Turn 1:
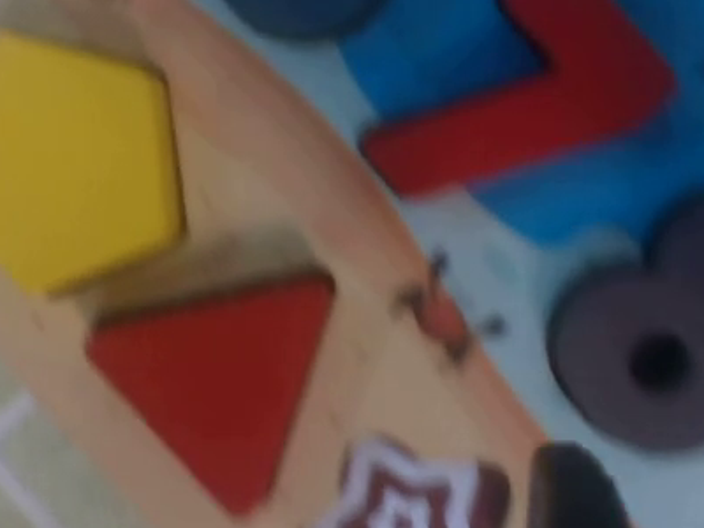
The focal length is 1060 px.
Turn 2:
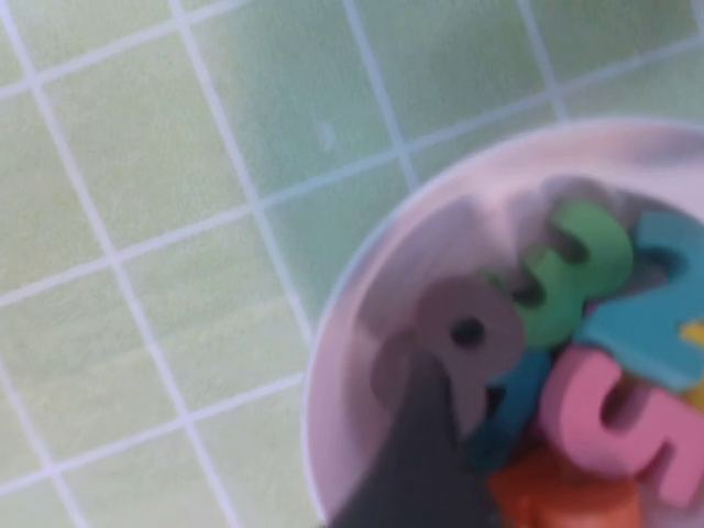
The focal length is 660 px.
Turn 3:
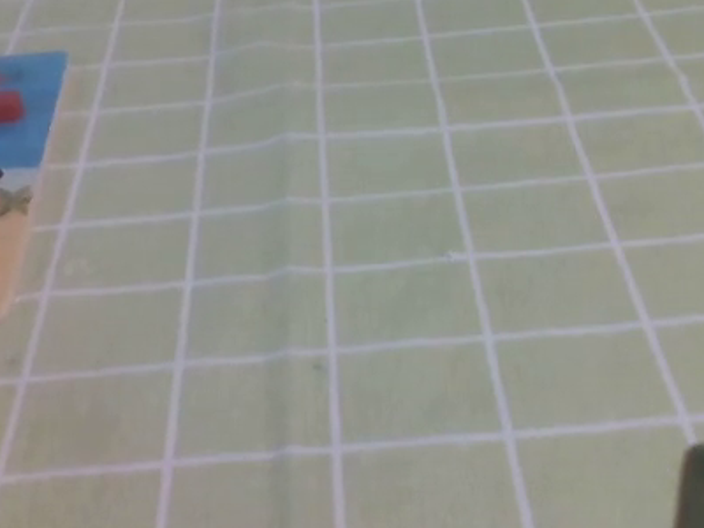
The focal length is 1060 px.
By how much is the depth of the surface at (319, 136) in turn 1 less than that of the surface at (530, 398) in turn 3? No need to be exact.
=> 17 cm.
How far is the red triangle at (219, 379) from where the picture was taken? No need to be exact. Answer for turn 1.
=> 15 cm.
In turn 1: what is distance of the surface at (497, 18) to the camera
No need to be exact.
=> 15 cm.
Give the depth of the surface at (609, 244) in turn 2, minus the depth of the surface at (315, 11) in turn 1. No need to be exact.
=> 2 cm.
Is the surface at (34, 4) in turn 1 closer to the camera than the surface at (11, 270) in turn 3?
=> Yes.
